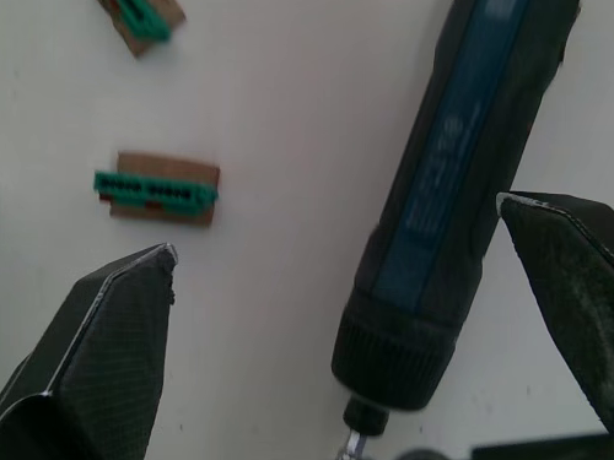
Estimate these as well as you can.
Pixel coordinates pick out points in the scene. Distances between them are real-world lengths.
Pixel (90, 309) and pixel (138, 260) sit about 19 millimeters from each other.
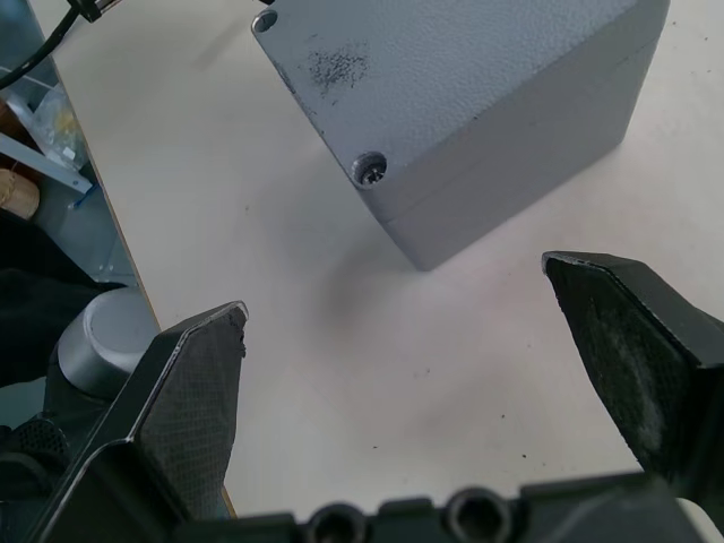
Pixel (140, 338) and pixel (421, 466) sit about 274 millimeters from each other.
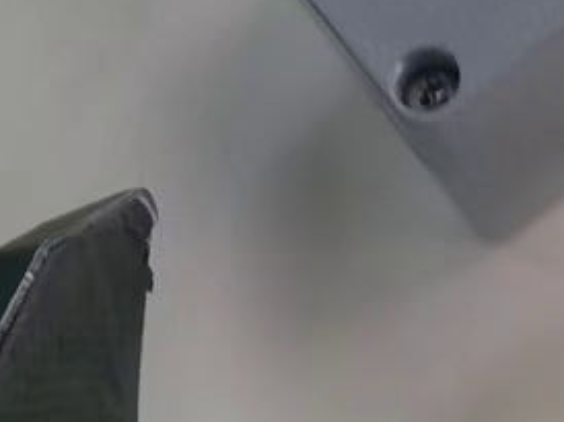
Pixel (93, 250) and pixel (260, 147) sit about 70 millimeters from each other.
